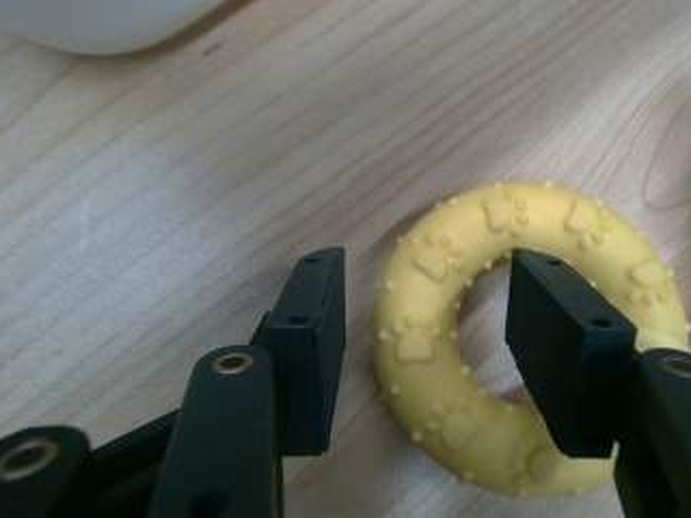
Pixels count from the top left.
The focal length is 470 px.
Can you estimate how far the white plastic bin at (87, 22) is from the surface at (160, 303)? About 6.6 cm.
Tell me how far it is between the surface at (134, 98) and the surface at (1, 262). Approximately 5.3 cm.
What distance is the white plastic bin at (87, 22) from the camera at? 10.9 cm, roughly.
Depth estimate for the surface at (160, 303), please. It's about 12.0 cm away.
